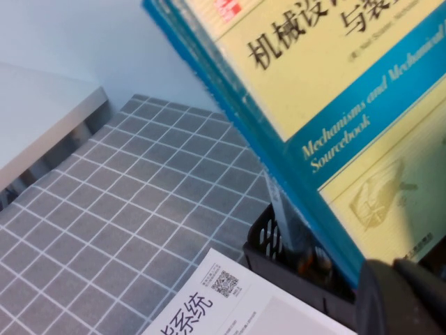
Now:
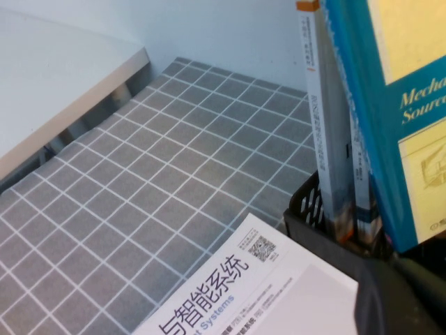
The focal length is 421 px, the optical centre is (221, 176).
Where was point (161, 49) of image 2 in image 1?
[118, 87]
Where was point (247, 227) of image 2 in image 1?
[209, 263]
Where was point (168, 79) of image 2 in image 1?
[126, 117]
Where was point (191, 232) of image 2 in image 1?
[155, 271]
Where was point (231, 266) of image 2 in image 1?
[195, 304]
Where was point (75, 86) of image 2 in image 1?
[32, 129]
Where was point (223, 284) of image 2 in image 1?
[187, 324]
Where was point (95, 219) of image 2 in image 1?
[56, 265]
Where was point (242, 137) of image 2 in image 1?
[201, 170]
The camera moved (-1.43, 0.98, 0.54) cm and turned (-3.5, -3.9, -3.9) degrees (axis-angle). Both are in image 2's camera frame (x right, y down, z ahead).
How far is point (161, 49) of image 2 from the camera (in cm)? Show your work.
Match in image 1: (118, 87)
Lens distortion: small
Without the rotation = (118, 87) rotated by (3.5, 3.9, 3.9) degrees = (154, 55)
Shift in x = 154 - 161 = -7 px, too small to triangulate
Depth by eye ~ 79.5 cm
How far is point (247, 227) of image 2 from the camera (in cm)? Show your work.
Match in image 1: (209, 263)
Lens distortion: small
Without the rotation = (209, 263) rotated by (3.5, 3.9, 3.9) degrees = (233, 236)
Shift in x = 233 - 247 = -14 px
Pixels from centre = 233 - 221 = 12 px
Depth = (focal length * move right - pixels from centre * move ahead) / shift = (421 * (-1.43) - 12 * 0.54) / (-14) = (-602.03 - 6.48) / (-14) = -608.51 / (-14) = 43.5 cm
